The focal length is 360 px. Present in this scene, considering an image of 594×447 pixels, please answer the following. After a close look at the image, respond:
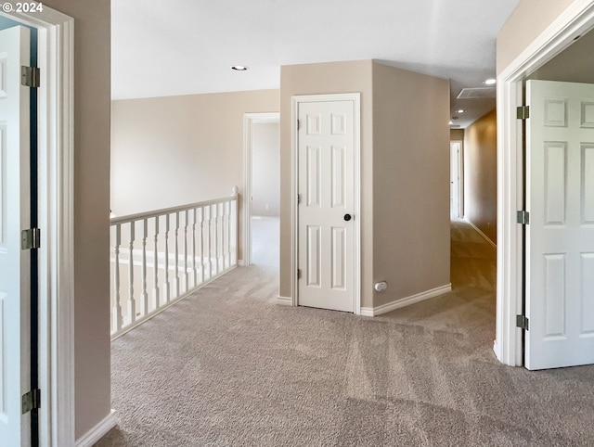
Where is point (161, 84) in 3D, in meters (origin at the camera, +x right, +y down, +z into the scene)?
(-1.72, -1.75, 4.51)

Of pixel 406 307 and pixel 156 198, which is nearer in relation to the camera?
pixel 406 307

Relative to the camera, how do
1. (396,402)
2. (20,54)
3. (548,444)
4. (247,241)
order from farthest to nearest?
1. (247,241)
2. (396,402)
3. (548,444)
4. (20,54)

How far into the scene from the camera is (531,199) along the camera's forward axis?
7.69ft

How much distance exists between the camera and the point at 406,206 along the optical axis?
3.61m

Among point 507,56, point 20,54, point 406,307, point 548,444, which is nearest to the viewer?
point 20,54

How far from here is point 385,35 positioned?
2746 millimetres

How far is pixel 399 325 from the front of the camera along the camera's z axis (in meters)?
3.09

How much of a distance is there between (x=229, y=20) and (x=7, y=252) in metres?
2.03

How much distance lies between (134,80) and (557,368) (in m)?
4.94

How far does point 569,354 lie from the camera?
2396 mm

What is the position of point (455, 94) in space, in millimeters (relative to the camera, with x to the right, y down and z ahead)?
(2093, -1712, 4719)

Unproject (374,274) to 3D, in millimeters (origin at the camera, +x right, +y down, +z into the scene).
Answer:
(736, 480, 3389)

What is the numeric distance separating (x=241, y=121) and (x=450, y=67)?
2.67 metres

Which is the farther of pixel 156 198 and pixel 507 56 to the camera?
pixel 156 198

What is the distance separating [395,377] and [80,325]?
1796 mm

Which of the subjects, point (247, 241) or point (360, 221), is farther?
point (247, 241)

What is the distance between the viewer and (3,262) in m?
1.48

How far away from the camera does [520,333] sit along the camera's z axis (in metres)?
2.44

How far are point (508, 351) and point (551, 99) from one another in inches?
66.9

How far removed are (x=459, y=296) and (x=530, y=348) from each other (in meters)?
1.51

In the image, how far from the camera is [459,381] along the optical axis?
2207 millimetres

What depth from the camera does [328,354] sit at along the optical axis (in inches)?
101
